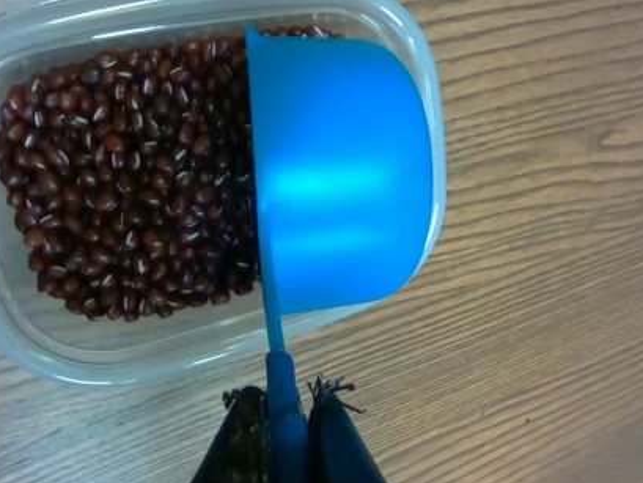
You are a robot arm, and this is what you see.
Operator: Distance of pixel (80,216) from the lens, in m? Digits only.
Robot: 0.166
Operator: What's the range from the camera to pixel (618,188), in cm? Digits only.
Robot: 33.4
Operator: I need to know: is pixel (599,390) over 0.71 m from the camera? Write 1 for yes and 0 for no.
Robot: 0
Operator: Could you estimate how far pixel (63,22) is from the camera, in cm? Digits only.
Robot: 13.0
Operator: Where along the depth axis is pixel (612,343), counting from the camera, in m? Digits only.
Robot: 0.378
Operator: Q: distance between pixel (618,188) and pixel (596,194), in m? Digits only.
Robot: 0.019
